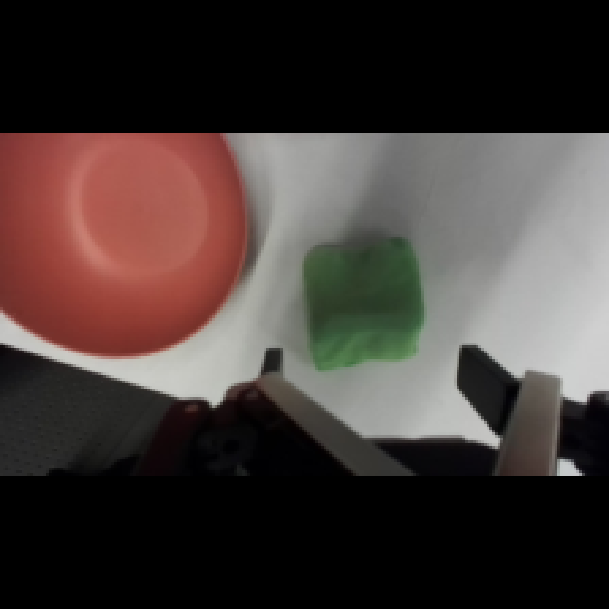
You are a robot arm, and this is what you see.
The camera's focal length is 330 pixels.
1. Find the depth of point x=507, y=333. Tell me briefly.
The depth of point x=507, y=333 is 26.3cm.
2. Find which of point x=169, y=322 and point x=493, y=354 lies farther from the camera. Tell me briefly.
Of point x=169, y=322 and point x=493, y=354, the more distant from the viewpoint is point x=493, y=354.
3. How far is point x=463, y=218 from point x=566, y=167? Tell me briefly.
Measured in 3D, the distance from point x=463, y=218 to point x=566, y=167 is 7.5cm.
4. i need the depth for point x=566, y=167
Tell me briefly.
The distance between the lens and point x=566, y=167 is 22.7cm.
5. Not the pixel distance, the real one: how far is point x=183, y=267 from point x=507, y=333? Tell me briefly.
Point x=507, y=333 lies at a distance from point x=183, y=267 of about 25.8cm.
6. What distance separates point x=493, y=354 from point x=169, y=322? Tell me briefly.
The distance from point x=493, y=354 to point x=169, y=322 is 25.1cm.
